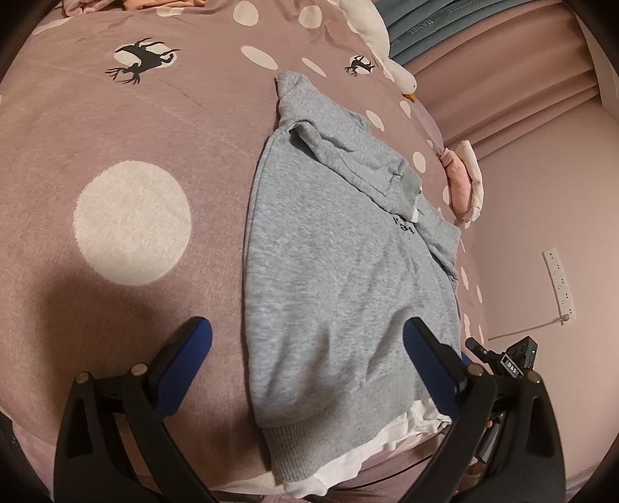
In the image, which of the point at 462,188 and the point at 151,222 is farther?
the point at 462,188

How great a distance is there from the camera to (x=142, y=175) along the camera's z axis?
0.341 ft

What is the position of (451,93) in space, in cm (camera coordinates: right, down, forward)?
(88.0, -99.2, 102.5)

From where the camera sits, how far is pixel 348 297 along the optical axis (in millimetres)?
178

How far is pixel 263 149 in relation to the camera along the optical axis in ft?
0.60

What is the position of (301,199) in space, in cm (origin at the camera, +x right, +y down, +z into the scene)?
(-0.6, -4.3, 18.7)

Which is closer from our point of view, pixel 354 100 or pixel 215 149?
pixel 215 149

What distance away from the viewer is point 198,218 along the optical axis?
122 millimetres

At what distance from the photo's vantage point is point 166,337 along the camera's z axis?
3.49 inches

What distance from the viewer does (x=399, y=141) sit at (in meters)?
0.56

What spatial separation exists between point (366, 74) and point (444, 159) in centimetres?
38.8

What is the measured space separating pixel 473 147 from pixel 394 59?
856mm

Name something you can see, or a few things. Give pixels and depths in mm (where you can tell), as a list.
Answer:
- grey sweatshirt [329,263]: 177 mm
- white goose toy [383,54]: 632 mm
- white power strip [559,284]

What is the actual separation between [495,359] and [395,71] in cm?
108.6

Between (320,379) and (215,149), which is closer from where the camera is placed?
(320,379)

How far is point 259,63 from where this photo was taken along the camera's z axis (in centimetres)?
24.9

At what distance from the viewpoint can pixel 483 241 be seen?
3.775 feet

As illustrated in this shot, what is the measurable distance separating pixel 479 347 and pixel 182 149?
1.445 ft
